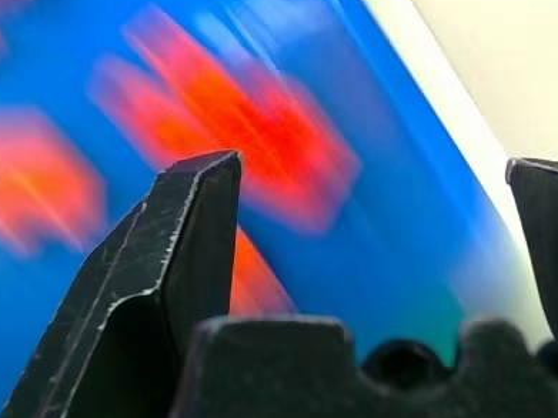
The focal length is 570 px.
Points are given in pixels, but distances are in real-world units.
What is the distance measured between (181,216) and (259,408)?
0.094ft

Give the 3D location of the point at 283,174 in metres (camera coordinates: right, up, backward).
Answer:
(0.002, 0.011, -0.175)

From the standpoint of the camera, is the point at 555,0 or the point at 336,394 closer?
the point at 336,394

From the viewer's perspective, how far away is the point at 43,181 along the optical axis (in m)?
0.174

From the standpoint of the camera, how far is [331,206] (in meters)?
0.175

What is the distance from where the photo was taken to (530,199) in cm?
9.7

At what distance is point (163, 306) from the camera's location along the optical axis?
0.064m

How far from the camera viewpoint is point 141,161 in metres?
0.178

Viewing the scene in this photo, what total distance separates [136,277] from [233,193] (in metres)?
0.042

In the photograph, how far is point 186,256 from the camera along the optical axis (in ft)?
0.232

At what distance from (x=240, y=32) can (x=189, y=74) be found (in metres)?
0.022

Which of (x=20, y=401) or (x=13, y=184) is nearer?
(x=20, y=401)

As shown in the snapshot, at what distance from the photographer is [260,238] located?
171mm

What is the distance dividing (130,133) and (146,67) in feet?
0.076

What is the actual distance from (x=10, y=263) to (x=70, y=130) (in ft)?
0.138

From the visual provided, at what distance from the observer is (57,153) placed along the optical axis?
0.176m

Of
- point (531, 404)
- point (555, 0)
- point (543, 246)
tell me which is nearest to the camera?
point (531, 404)

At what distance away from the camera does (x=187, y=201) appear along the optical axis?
77 millimetres

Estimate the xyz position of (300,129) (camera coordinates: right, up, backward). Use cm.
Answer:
(0.7, 2.6, -17.9)

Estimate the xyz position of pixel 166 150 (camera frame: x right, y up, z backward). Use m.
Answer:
(-0.035, 0.018, -0.179)

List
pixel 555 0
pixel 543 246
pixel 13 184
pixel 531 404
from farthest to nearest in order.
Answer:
pixel 555 0, pixel 13 184, pixel 543 246, pixel 531 404

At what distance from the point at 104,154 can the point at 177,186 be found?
0.105 metres

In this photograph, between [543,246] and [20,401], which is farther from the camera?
[543,246]
